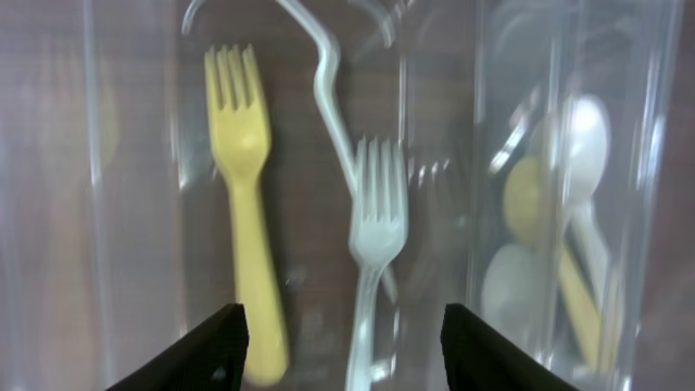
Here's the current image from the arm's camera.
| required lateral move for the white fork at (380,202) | Right. |
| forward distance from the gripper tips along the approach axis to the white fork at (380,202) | 0.096 meters. |
